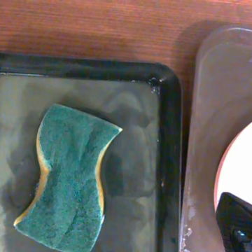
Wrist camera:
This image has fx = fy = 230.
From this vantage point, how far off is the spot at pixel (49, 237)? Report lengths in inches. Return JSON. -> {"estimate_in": 7.1}
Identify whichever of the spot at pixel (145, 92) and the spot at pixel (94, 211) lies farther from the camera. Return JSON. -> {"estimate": "spot at pixel (145, 92)"}
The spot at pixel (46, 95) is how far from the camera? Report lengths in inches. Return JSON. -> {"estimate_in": 8.5}
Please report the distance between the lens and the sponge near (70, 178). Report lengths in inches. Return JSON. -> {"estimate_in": 7.5}
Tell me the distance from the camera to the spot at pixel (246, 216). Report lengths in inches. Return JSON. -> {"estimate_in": 3.1}
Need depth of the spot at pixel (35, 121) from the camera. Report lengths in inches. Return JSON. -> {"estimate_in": 8.4}
